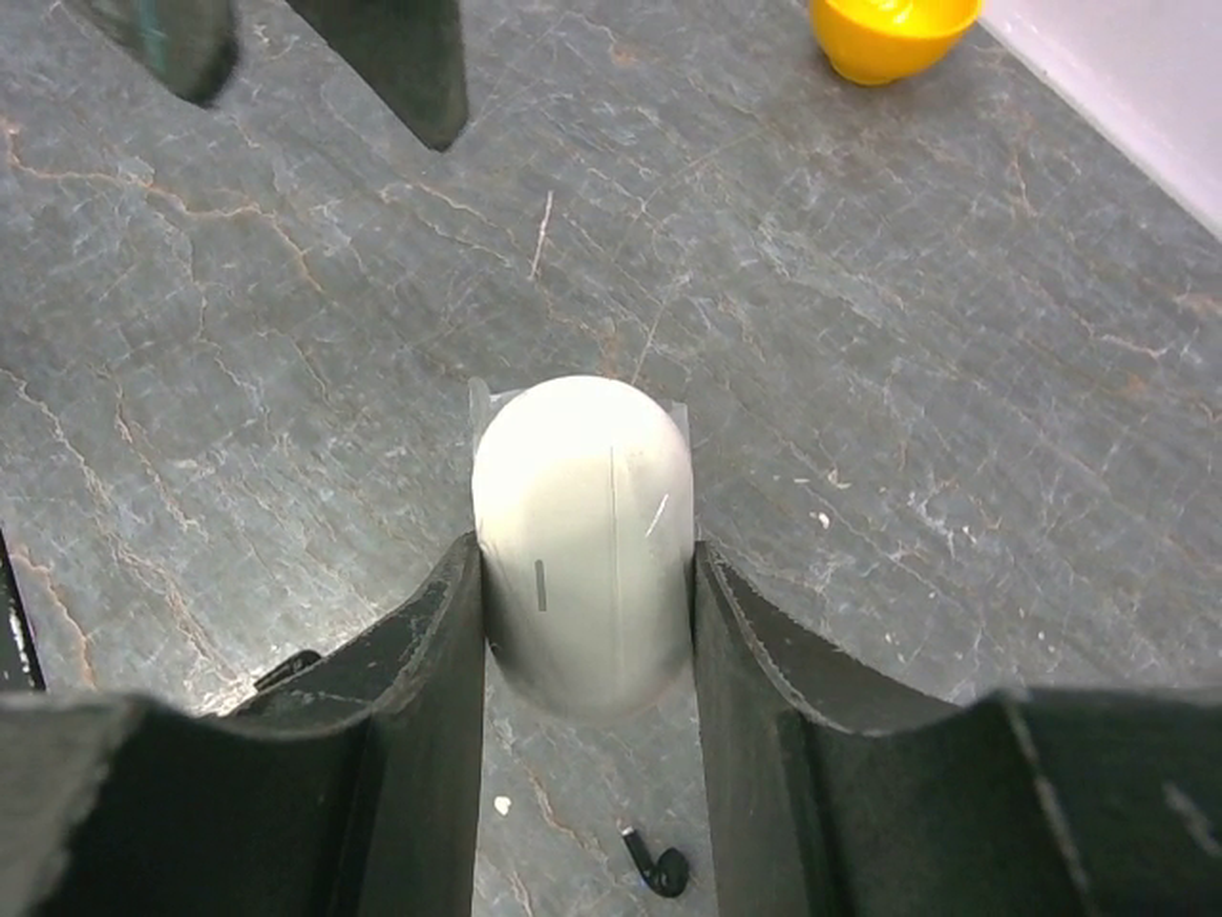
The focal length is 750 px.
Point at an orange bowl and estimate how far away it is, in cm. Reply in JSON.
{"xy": [890, 35], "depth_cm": 45.5}
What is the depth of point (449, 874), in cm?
8.8
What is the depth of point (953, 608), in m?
0.364
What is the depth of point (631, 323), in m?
0.422
